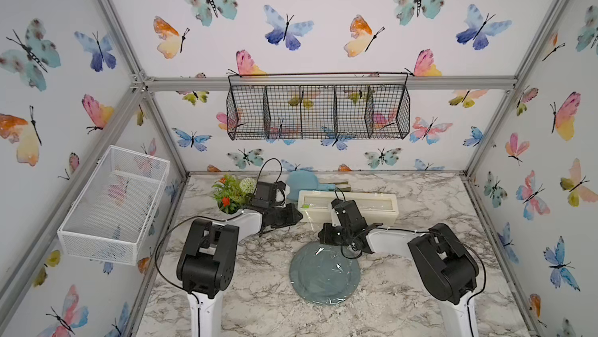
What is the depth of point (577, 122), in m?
0.761
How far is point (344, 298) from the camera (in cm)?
89.4
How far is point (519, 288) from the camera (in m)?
0.971
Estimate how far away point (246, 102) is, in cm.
98.3
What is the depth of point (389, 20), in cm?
83.4
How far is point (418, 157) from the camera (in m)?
1.221
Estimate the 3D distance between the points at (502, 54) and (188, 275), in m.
1.055
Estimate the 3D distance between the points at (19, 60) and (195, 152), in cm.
60.0
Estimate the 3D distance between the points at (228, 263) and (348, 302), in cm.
45.6
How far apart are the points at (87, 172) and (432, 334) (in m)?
0.964
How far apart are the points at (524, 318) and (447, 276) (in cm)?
53.9
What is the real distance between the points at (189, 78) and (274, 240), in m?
0.589
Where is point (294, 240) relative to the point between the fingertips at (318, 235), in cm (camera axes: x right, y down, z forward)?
-8.2, 1.7, 0.7
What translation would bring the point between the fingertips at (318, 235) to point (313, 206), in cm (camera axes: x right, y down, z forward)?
-1.6, -10.1, 0.9
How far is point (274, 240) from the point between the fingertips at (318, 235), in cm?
15.3
